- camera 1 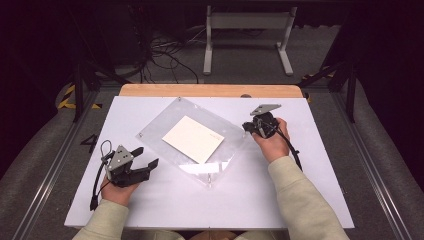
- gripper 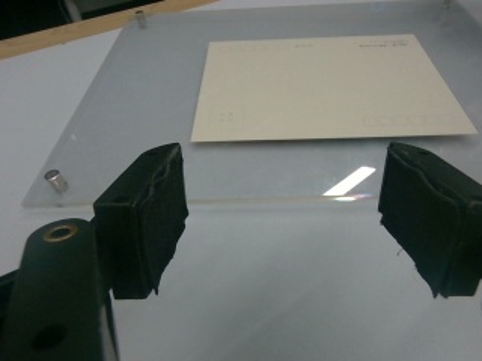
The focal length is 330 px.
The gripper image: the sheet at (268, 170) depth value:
0.20 metres
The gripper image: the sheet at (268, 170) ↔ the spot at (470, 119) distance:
0.15 metres
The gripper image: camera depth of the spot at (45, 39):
0.38 metres
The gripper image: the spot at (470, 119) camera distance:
0.22 metres
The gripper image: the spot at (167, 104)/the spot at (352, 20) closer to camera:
The spot at (167, 104)
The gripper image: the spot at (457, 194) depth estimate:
0.07 metres
